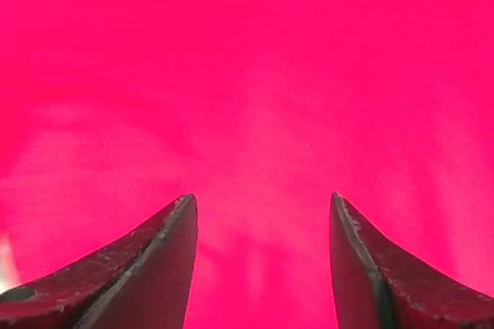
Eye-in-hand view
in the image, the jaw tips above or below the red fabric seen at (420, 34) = below
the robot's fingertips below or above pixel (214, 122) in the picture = below
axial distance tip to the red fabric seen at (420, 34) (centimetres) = 15.4
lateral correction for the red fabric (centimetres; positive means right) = 8.7
